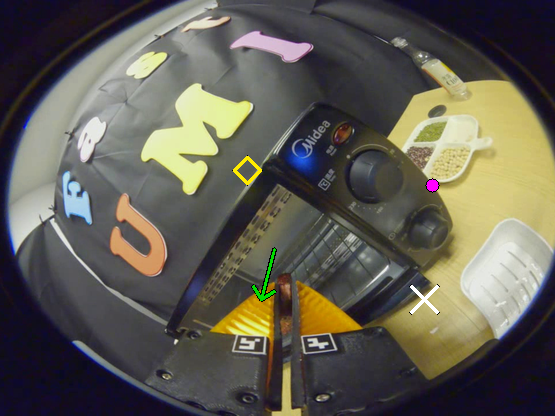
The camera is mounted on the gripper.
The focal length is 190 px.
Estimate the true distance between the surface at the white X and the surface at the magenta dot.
129mm.

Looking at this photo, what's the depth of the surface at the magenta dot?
106mm.

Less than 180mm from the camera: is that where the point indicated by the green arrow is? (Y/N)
Y.

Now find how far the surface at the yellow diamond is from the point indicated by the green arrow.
447mm.

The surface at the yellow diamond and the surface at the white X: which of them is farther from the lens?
The surface at the yellow diamond.

